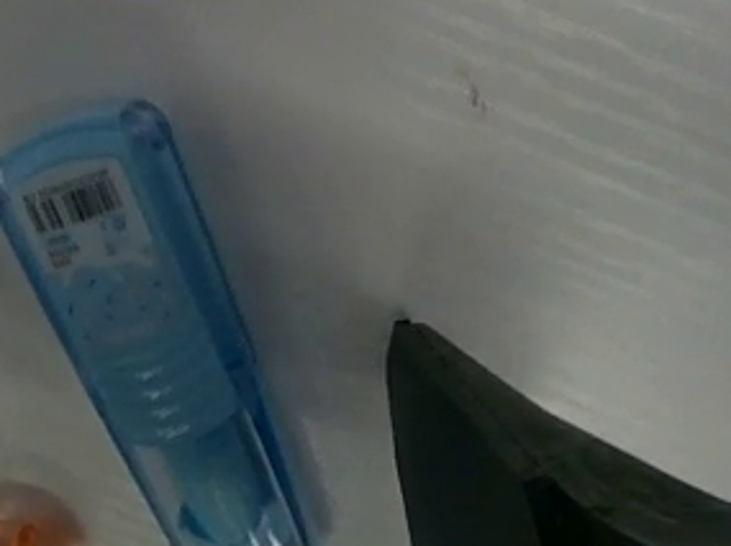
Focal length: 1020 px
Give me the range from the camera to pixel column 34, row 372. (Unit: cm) 15.5
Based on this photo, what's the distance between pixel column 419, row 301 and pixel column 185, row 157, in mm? 39
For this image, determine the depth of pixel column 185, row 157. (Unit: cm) 14.1
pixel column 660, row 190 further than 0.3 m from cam No.
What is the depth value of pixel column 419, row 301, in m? 0.149
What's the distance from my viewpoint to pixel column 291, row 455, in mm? 158
